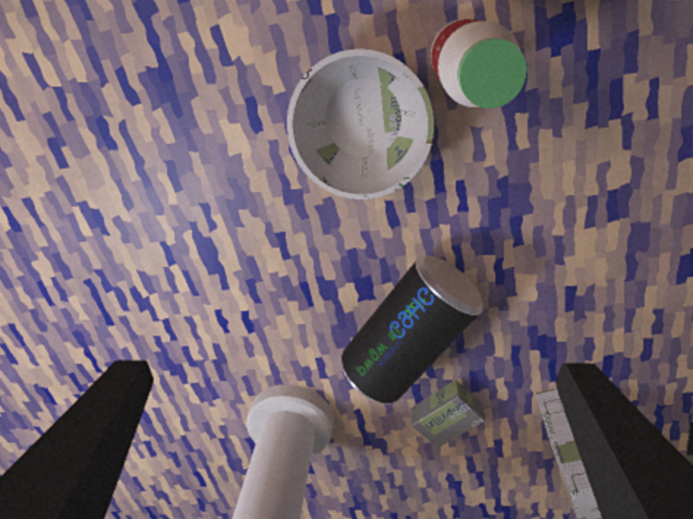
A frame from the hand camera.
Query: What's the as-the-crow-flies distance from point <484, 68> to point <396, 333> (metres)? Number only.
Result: 0.215
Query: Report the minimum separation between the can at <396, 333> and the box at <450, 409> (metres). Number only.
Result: 0.047
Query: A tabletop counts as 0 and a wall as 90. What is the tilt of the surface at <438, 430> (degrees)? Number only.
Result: 0
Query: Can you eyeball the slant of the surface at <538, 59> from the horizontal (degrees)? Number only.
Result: 0
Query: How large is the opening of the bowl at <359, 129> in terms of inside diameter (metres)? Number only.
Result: 0.092
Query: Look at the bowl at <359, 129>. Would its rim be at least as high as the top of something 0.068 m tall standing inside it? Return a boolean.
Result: False
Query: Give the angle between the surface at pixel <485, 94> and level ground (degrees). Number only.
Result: 0
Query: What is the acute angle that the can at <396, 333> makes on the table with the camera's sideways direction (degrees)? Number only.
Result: 58
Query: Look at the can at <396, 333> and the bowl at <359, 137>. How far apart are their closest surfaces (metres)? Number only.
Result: 0.065
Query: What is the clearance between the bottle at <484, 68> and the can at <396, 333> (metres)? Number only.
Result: 0.128
